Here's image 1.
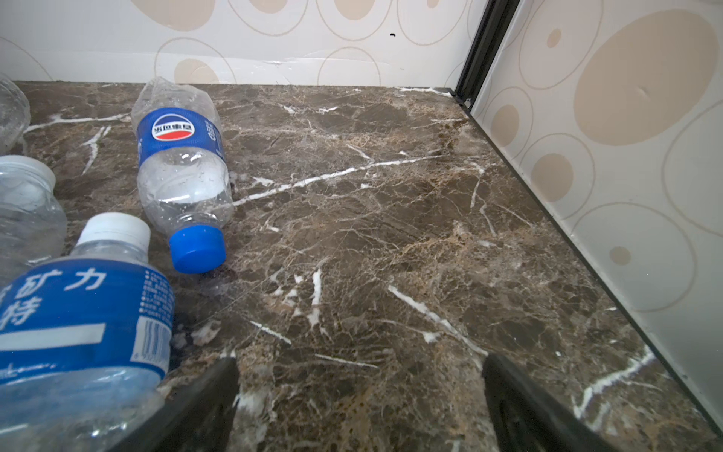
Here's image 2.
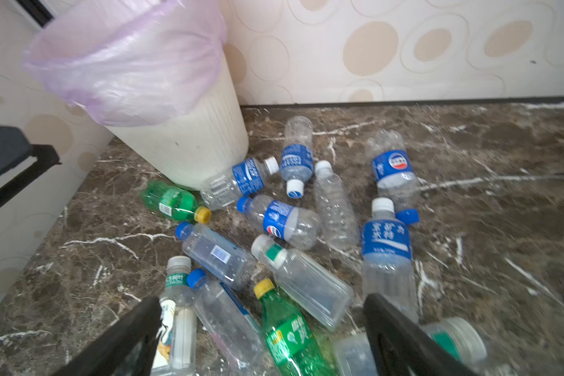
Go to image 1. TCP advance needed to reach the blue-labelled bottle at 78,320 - 1.2cm
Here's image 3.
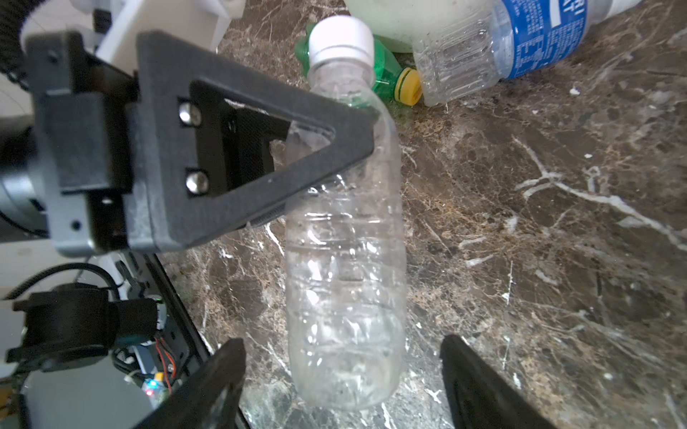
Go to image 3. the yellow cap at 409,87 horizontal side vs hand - Right
